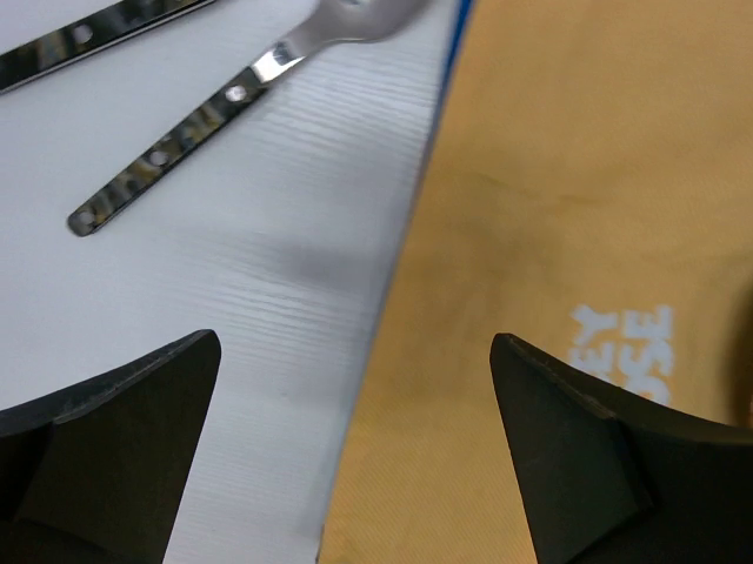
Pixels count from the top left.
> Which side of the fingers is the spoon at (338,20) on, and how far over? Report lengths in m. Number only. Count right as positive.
-0.010
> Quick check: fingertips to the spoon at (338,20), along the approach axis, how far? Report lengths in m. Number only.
0.129
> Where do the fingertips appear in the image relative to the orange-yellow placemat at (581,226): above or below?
below
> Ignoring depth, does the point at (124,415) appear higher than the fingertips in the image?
no
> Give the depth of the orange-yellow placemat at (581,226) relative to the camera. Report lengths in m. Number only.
0.215
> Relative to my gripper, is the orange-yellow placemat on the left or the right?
right
